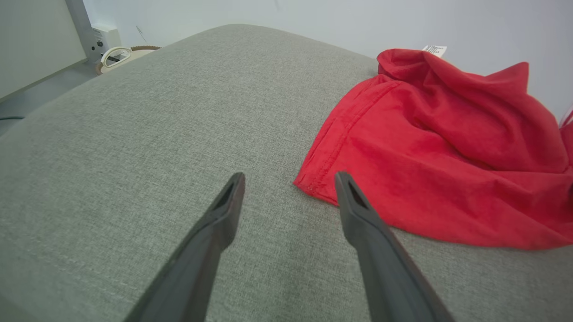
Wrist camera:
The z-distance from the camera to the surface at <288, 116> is 22 cm.
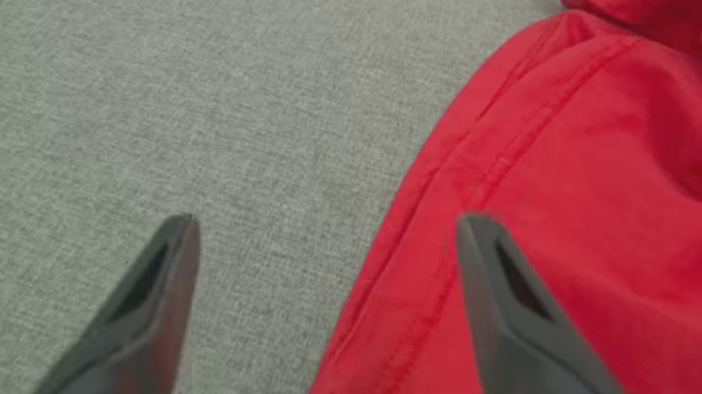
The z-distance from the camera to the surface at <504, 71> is 24 cm.
